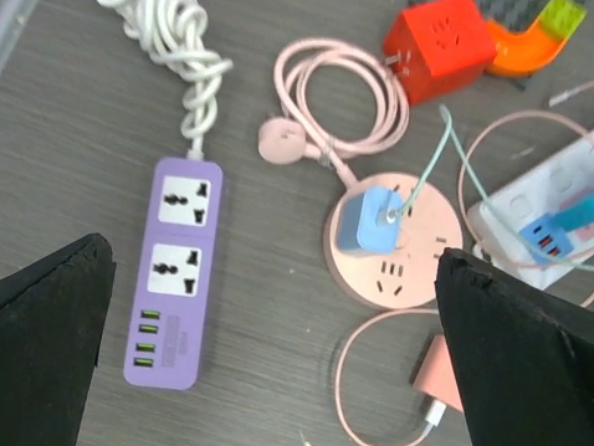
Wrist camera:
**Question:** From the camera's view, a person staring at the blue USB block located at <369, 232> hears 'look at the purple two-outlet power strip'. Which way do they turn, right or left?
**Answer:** left

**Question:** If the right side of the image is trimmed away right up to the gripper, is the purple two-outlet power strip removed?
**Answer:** no

